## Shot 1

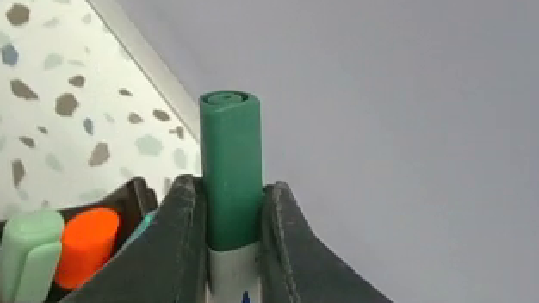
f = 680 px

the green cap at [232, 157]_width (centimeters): 1.1
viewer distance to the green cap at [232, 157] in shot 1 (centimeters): 13.1
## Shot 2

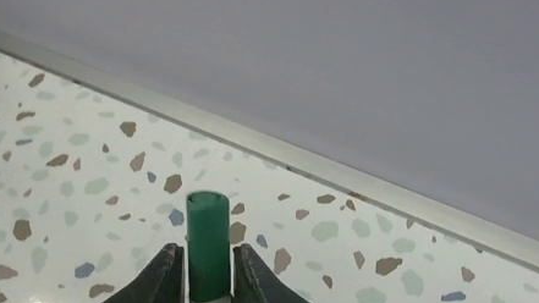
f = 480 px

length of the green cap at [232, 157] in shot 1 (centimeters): 3.1
